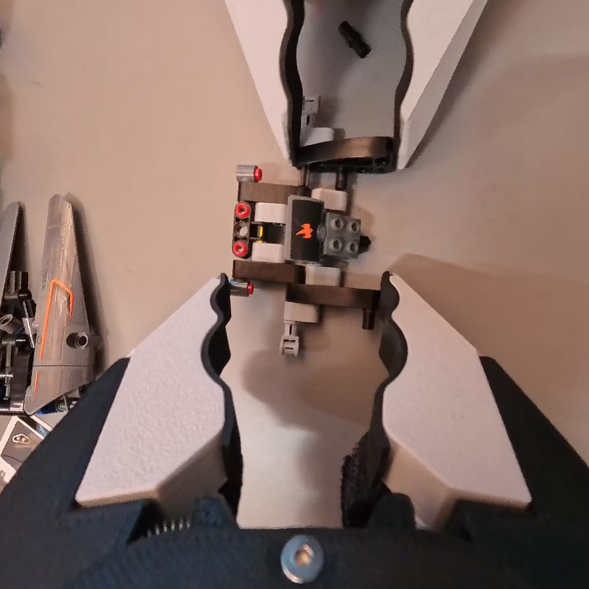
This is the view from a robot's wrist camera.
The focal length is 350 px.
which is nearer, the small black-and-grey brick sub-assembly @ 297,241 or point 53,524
Point 53,524.

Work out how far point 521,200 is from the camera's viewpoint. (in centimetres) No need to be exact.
Roughly 14 centimetres.

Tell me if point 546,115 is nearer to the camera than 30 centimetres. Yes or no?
Yes.

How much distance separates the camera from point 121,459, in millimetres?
Roughly 66 millimetres.

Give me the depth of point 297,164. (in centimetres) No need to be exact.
Roughly 15 centimetres.

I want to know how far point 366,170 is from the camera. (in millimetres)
Roughly 149 millimetres.

